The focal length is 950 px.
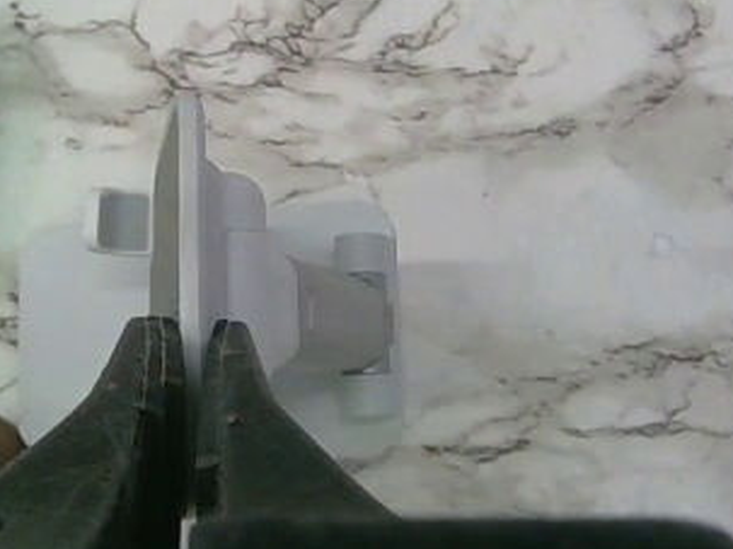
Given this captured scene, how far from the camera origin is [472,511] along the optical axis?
0.285 meters

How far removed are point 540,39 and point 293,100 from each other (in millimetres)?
85

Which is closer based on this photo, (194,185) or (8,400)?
(194,185)

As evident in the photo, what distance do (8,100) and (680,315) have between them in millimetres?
245

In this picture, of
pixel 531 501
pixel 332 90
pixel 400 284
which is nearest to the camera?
pixel 531 501

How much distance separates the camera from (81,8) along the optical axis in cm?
35.1

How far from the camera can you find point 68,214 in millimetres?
328

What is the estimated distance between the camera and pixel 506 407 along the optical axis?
0.956 feet

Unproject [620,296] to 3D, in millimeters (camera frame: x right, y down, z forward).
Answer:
(75, 6, 296)

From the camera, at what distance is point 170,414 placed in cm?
10.4

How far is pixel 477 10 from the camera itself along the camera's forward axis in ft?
1.078

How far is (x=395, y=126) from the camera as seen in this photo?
1.052 feet

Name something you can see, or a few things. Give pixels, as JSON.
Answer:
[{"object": "grey stand", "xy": [303, 308]}]

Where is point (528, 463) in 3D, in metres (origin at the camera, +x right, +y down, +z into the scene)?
(0.046, 0.054, 0.286)

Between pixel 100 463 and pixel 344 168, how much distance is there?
23.9 centimetres

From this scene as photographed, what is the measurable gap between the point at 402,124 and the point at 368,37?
0.118ft

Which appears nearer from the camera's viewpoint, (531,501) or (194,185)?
(194,185)

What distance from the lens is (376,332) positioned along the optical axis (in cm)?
26.1
